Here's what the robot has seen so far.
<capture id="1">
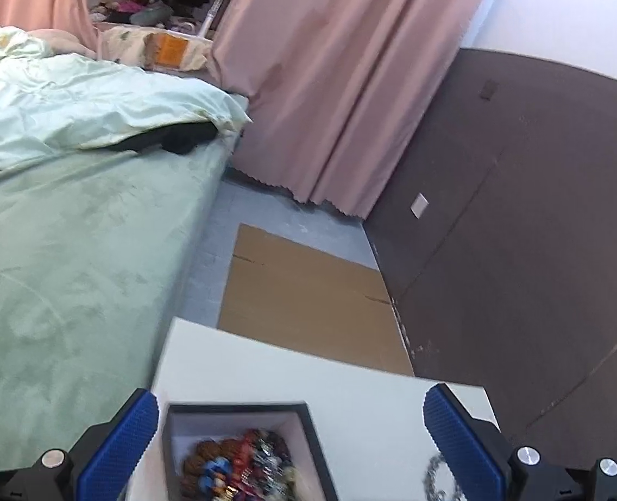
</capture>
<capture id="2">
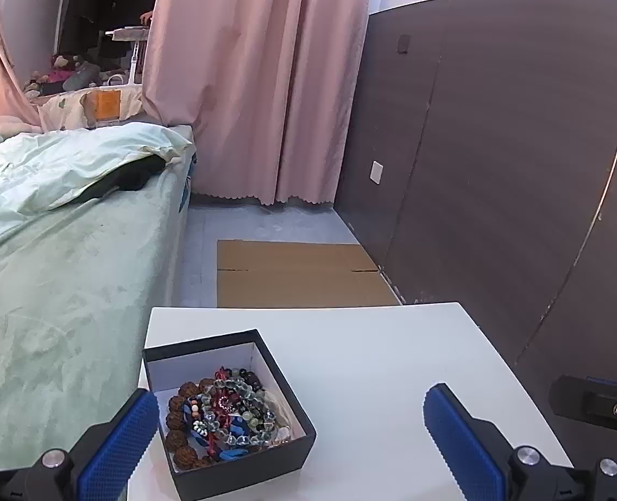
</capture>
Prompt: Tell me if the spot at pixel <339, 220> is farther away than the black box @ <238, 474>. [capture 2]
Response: yep

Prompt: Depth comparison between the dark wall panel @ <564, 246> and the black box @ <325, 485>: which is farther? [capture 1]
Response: The dark wall panel, I'd say.

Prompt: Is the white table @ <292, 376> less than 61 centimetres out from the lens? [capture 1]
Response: yep

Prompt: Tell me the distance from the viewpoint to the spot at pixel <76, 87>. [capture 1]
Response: Depth: 70.8 centimetres.

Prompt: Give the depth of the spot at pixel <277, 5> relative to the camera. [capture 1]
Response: The camera is 115.5 centimetres from the spot at pixel <277, 5>.

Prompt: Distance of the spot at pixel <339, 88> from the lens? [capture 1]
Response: Depth: 143.5 centimetres.

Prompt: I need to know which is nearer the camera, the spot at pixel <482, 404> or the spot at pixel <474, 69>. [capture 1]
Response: Pretty sure it's the spot at pixel <482, 404>.

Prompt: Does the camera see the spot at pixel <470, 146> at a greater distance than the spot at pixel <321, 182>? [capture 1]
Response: nope

